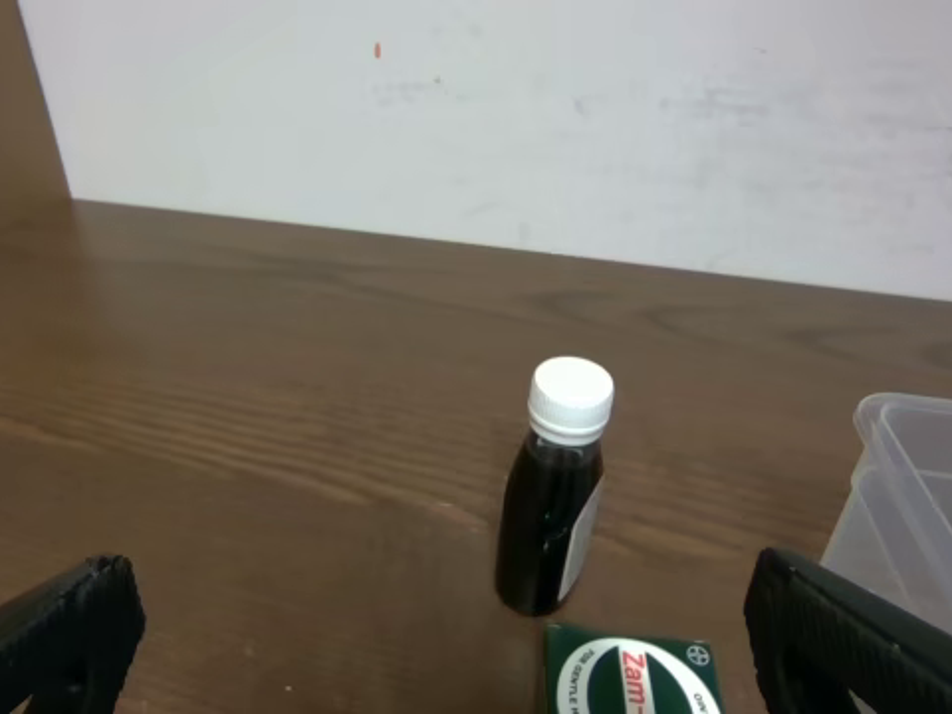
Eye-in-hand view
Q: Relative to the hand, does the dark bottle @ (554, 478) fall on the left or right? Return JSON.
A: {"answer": "right"}
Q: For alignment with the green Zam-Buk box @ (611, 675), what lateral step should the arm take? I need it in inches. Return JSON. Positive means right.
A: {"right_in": 2.6}
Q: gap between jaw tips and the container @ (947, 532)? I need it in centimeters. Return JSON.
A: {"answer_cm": 18.9}
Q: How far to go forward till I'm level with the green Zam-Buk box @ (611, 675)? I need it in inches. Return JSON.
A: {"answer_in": 3.3}
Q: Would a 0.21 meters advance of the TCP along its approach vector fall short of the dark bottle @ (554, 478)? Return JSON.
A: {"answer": false}
